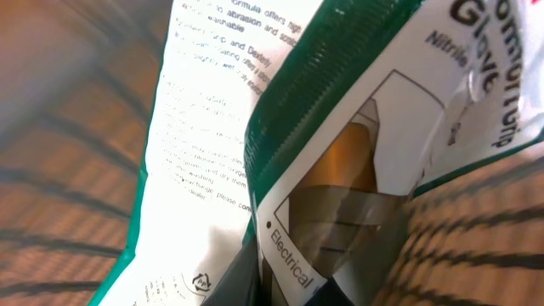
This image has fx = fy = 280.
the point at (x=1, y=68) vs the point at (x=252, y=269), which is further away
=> the point at (x=1, y=68)
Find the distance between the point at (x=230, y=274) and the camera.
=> around 6.6 cm
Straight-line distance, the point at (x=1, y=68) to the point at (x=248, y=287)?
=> around 26.3 cm
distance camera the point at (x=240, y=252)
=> around 7.9 cm
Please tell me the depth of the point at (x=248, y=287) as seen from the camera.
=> around 6.2 cm
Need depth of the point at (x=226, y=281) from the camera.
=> around 6.3 cm
